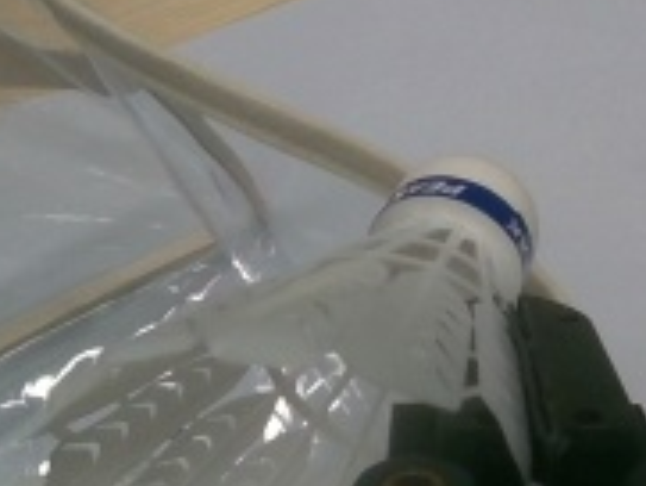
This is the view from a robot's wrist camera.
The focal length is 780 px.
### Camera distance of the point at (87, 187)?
Approximately 38.7 cm.

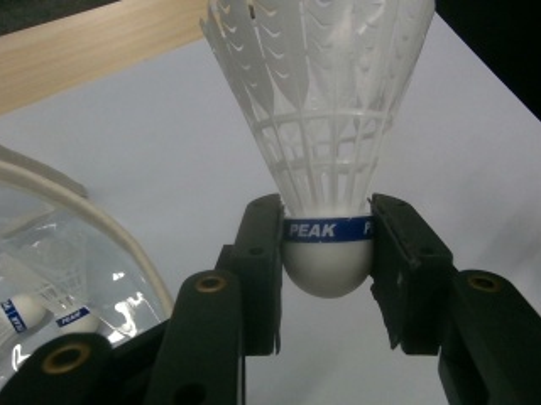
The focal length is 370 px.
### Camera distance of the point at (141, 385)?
Approximately 6.2 cm.

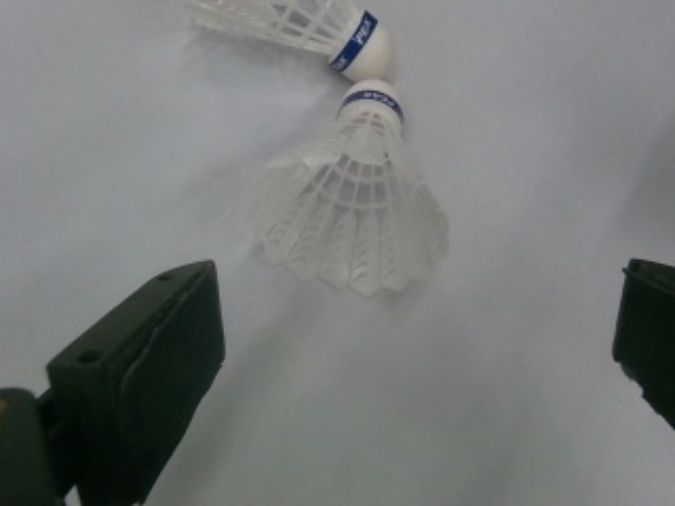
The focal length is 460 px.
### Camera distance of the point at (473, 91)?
Approximately 21.9 cm.

